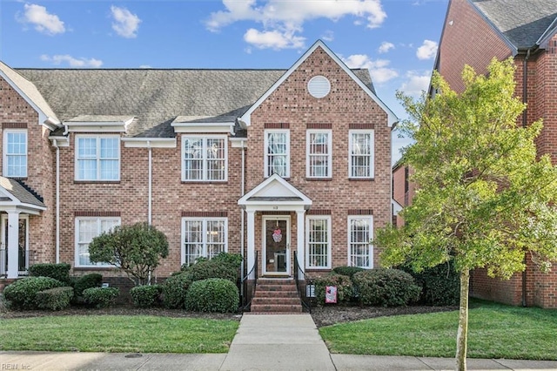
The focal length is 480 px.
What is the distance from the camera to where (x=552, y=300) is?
46.9 feet

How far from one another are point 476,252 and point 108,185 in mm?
14960

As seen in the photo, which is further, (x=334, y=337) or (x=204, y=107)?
(x=204, y=107)

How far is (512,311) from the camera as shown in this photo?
1338 cm

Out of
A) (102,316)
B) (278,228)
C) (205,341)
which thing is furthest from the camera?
(278,228)

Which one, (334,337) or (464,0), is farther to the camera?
(464,0)

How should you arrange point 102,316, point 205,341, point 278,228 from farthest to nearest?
point 278,228
point 102,316
point 205,341

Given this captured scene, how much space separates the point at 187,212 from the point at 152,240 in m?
2.88

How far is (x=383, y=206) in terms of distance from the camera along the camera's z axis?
18156mm

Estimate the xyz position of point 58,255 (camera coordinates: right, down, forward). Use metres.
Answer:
(-8.36, 2.67, 18.44)

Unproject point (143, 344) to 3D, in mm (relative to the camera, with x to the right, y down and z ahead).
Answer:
(-2739, 3215, 9805)

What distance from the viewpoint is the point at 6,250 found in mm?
17688

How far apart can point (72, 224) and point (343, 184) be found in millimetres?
10463

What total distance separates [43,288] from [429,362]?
11838mm

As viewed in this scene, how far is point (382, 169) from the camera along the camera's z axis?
59.7 ft

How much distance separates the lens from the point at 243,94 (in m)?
20.9

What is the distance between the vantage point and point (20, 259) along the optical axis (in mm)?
17938

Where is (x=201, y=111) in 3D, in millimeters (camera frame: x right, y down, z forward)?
(-3165, -3022, 19906)

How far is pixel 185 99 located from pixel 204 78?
70.7 inches

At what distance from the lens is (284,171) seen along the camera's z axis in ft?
60.0

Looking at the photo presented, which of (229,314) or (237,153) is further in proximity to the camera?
(237,153)

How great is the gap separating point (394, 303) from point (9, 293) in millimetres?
11829

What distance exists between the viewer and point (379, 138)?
18.2 m
